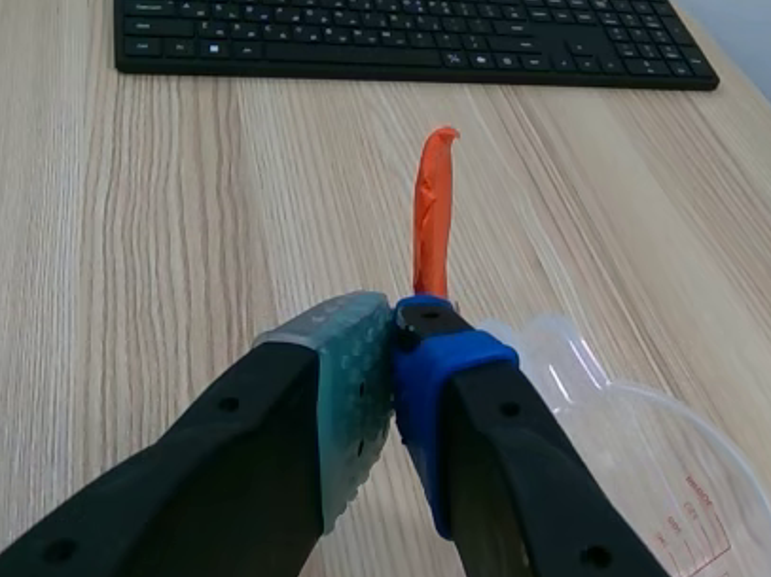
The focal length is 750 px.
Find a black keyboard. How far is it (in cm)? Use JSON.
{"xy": [192, 16], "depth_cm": 45.1}
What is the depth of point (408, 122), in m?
0.450
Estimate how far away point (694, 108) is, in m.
0.532
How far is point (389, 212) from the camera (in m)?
0.394
